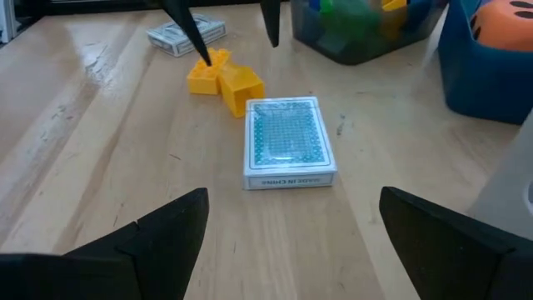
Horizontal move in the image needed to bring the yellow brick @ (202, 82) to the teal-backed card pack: right.
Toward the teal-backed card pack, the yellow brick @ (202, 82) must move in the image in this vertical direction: down.
